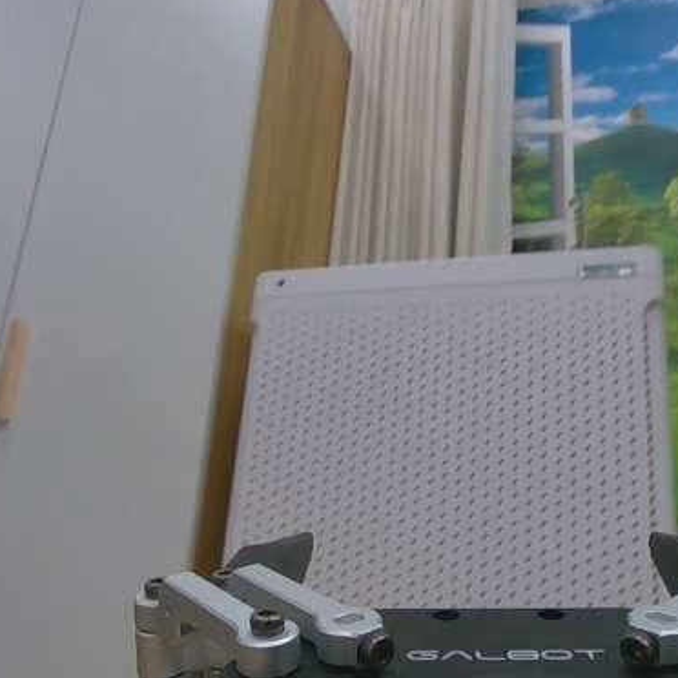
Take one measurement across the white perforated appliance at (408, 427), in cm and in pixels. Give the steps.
True size ≈ 54.4 cm
Opposite edges: (243, 427), (667, 427)
Apparent size = 667 - 243 = 424 px
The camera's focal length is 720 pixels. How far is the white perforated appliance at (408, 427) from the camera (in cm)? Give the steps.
Distance = focal length * true size / apparent size = 720 * 54.4 / 424 = 92.4 cm
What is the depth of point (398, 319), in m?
0.954
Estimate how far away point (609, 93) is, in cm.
160.3
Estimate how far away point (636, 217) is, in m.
1.497
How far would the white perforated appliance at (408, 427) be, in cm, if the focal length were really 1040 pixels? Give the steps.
Distance = focal length * true size / apparent size = 1040 * 54.4 / 424 = 133.4 cm
